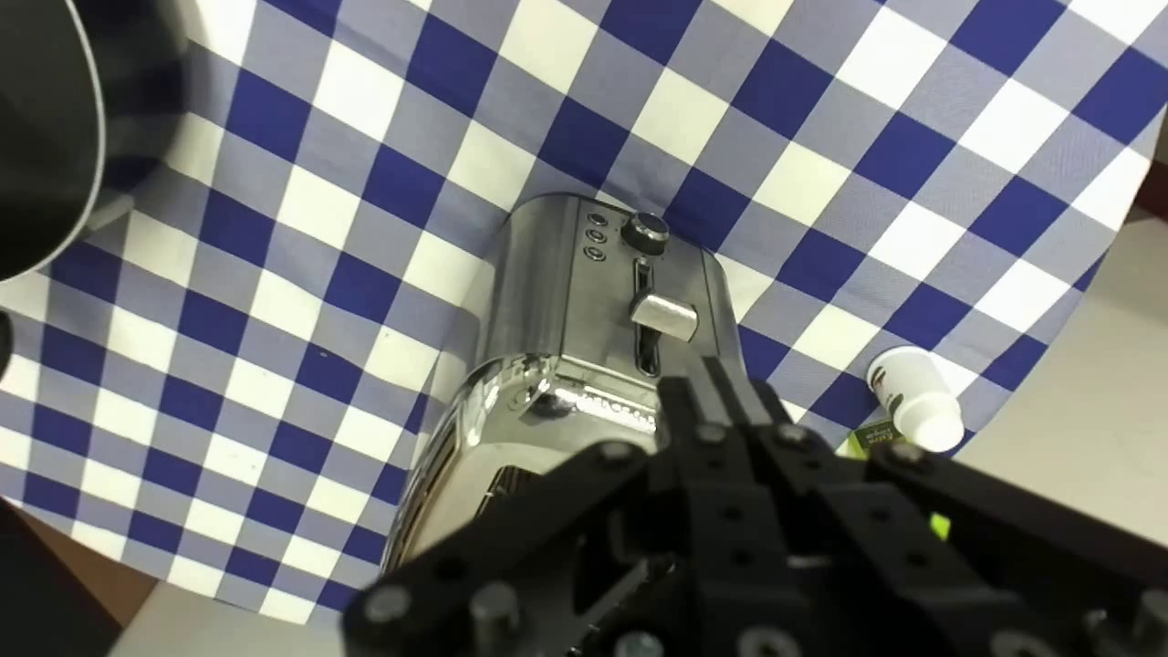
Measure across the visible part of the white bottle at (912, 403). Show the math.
Physical size ≈ 4.2 cm
Edges: (886, 416), (949, 385)
Apparent size = √((949 − 886)² + (416 − 385)²) = 70 px
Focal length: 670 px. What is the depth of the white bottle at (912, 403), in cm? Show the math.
Depth = focal length × physical size ÷ apparent size = 670 × 4.2 ÷ 70 = 40.2 cm
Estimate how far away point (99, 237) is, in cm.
43.6
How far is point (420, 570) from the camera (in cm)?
9.1
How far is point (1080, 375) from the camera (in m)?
0.921
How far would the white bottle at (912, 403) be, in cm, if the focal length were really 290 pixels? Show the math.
Depth = focal length × physical size ÷ apparent size = 290 × 4.2 ÷ 70 = 17.4 cm
